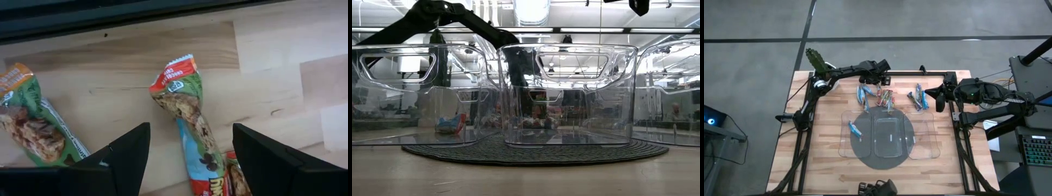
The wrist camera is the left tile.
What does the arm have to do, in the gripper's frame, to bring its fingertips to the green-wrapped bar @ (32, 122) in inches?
3.9 inches left / 0.2 inches up / 0.0 inches back
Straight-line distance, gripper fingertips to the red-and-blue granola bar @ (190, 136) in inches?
roughly 0.5 inches
